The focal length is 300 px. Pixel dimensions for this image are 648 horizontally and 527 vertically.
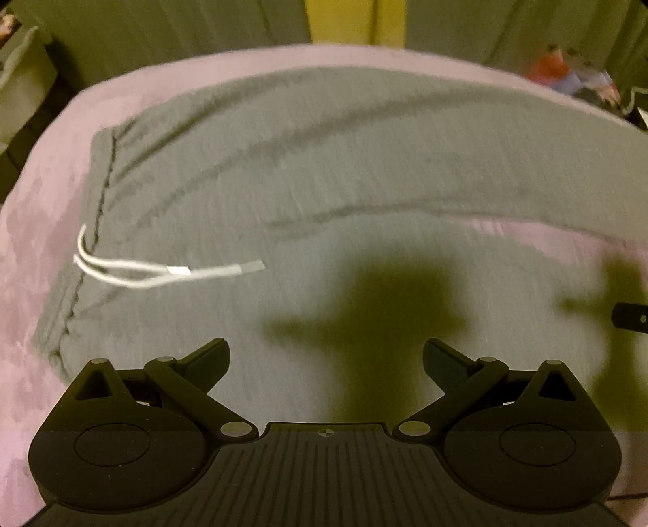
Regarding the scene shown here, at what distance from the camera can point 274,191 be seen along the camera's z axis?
22.5 centimetres

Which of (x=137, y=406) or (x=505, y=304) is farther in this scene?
(x=505, y=304)

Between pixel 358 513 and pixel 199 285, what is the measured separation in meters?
0.202

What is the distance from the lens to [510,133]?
8.83 inches

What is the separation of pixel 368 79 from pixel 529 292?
22.9 centimetres

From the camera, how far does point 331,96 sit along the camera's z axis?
9.38 inches

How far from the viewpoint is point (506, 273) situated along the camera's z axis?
0.200m

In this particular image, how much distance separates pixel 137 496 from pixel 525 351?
0.239 metres

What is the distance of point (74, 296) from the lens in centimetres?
21.1

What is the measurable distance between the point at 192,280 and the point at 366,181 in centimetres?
14.8

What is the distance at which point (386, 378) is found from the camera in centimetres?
19.1

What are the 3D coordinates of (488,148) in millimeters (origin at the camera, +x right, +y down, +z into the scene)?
(138, -101, 214)

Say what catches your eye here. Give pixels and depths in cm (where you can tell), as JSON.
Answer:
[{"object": "yellow strip", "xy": [344, 24], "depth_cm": 69.2}, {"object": "white drawstring", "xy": [161, 269], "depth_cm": 21.7}, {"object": "lilac bedspread", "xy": [44, 243]}, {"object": "pale box", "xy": [20, 68]}]

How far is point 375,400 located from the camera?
18.7 cm

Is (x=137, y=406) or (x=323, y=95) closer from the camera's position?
(x=137, y=406)

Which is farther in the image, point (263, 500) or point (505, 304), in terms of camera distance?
point (505, 304)

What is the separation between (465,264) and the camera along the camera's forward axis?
204 mm

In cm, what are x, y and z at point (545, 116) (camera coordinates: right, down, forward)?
(24.0, -16.5, 23.1)
